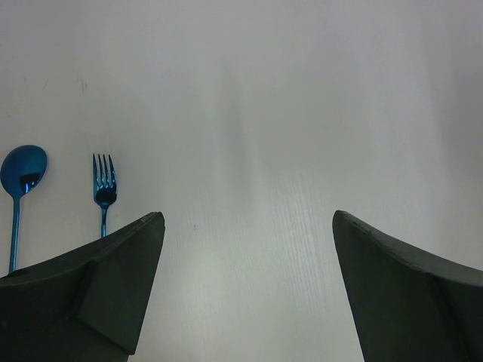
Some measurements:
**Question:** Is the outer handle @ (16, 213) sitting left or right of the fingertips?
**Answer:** Left

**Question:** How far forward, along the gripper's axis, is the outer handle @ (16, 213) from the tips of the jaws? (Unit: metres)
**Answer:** 0.086 m

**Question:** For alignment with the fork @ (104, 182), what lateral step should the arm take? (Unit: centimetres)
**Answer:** Left 15.7 cm

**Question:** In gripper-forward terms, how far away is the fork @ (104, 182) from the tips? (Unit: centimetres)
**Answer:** 12.3 cm

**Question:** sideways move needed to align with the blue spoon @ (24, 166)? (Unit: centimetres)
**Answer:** Left 23.2 cm

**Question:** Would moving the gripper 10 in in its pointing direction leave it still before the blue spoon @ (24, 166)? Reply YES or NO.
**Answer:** NO

